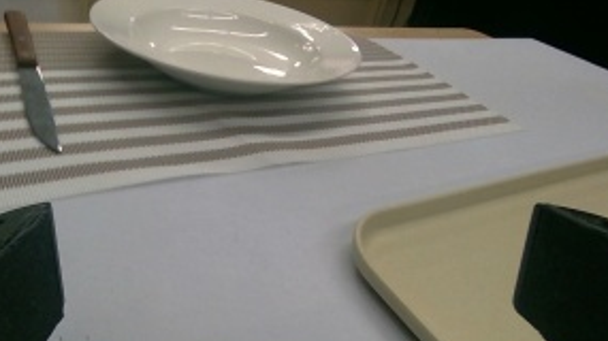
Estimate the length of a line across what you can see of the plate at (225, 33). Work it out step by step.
True size: about 19.7 cm
Edges: (91, 17), (357, 65)
Apparent size = sqrt((357 - 91)^2 + (65 - 17)^2) = 270 px
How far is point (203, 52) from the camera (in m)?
0.397
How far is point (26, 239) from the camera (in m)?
0.077
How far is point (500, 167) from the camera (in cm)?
32.8
